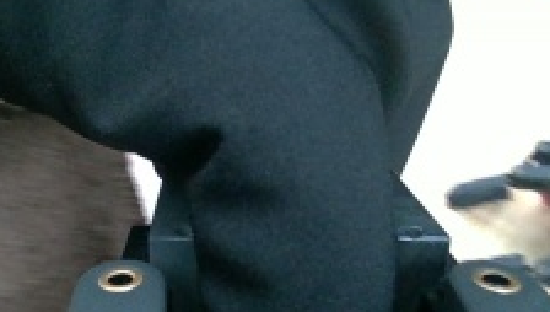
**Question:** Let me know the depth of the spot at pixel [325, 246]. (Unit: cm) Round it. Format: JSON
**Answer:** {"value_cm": 7}

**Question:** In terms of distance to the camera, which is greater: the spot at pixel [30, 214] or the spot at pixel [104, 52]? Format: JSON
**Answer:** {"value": "spot at pixel [30, 214]"}

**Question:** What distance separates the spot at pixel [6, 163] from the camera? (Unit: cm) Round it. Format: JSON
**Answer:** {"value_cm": 33}

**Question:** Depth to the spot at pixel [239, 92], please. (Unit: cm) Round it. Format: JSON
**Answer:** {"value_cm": 8}

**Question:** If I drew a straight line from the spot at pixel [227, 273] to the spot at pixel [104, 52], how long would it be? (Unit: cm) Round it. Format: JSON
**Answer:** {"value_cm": 4}

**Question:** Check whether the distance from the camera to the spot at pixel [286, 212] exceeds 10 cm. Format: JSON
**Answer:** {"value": false}

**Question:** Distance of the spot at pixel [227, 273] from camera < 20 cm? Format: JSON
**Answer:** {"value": true}

